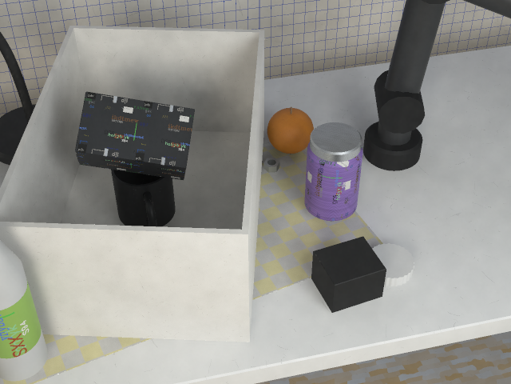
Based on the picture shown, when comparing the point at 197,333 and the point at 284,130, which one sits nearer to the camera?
the point at 197,333

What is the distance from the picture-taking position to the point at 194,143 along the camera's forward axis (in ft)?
3.753

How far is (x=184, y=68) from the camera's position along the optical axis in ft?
3.588

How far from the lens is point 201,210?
1.042 metres

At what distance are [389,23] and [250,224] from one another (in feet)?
2.453

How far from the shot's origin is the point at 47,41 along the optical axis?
4.263 ft

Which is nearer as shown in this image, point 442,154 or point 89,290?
point 89,290

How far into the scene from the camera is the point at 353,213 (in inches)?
40.61

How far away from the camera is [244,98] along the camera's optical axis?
1123mm

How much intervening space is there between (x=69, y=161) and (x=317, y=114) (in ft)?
1.233

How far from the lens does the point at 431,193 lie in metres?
1.069

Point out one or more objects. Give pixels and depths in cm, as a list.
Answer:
- box (134, 136): 92.2 cm
- cap (395, 263): 95.6 cm

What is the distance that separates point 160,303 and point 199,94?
0.374m

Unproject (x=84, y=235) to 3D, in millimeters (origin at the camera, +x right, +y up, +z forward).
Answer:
(-169, -43, 786)

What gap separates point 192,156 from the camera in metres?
1.123

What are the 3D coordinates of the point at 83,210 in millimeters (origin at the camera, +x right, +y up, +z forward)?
(-225, -23, 1042)

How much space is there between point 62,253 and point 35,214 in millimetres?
137

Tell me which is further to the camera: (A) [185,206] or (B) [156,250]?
(A) [185,206]
